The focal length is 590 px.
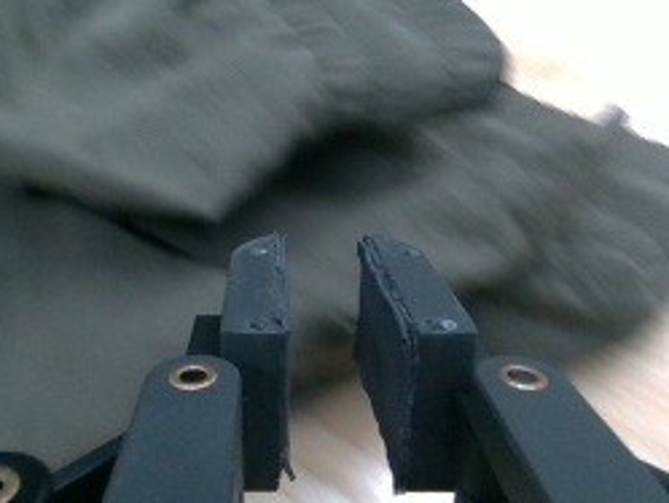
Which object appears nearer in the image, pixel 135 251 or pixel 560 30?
pixel 135 251

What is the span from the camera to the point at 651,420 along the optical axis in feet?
0.510

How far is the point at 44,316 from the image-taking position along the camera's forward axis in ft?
0.528

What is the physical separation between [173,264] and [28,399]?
0.179ft

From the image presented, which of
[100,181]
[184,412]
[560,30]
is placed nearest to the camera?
[184,412]

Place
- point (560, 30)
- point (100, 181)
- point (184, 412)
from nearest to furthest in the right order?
point (184, 412) < point (100, 181) < point (560, 30)

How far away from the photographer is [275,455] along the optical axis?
0.250 feet

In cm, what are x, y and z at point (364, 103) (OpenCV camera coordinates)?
(0.8, -4.5, 17.8)

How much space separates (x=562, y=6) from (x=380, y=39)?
0.422 feet

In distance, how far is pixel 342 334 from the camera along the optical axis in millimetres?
137

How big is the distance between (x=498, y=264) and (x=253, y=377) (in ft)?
0.301

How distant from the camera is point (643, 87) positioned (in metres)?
0.236

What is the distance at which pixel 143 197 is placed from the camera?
0.156 metres

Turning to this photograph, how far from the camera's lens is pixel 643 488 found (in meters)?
0.056

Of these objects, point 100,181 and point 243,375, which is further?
point 100,181

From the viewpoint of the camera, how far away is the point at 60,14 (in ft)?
0.596

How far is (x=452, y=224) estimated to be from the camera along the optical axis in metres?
0.161

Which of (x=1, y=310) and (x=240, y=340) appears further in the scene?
(x=1, y=310)

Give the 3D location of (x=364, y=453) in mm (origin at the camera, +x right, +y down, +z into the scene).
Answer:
(7, 51, 151)

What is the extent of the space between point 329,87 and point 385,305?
10.9 cm

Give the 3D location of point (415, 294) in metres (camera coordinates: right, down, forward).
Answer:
(0.011, 0.006, 0.083)

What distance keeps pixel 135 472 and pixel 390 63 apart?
0.155 m
